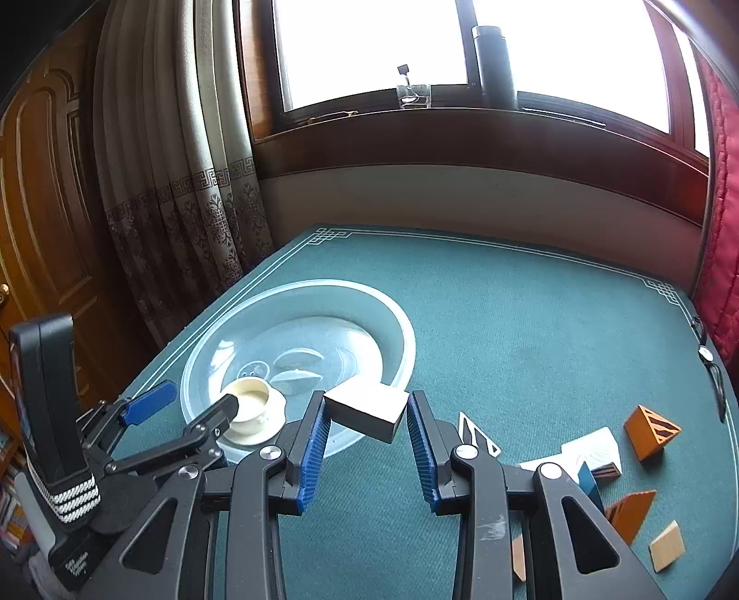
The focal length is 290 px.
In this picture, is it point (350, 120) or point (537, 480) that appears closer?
point (537, 480)

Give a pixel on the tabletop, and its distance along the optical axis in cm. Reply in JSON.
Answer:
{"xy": [531, 332], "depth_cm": 26.4}

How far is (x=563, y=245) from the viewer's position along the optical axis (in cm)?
41.7

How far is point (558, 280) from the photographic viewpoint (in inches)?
12.93

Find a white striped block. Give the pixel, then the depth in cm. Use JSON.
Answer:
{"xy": [596, 454], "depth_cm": 13.5}

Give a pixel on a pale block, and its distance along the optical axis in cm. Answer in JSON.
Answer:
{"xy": [367, 412], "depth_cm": 10.5}

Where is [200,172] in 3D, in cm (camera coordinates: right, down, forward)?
(-41.3, -36.7, 52.4)

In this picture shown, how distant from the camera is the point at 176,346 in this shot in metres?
0.315

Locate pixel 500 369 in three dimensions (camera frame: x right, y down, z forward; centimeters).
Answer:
(11.8, 4.0, 23.6)

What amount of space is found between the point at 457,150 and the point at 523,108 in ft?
0.513

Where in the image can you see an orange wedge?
(651, 431)

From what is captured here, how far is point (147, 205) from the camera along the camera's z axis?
60.8cm

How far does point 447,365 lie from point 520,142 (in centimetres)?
40.3

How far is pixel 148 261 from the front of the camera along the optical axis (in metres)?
0.712

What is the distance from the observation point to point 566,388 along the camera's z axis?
20.5 centimetres

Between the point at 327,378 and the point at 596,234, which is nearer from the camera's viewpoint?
the point at 327,378

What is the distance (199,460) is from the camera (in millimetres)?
108

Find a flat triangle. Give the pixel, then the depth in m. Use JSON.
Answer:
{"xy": [478, 436], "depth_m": 0.163}

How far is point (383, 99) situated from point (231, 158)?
1.295 feet

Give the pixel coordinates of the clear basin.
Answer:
(406, 341)

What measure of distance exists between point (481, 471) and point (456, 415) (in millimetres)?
149

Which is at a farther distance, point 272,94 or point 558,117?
point 272,94

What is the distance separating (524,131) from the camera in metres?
0.340
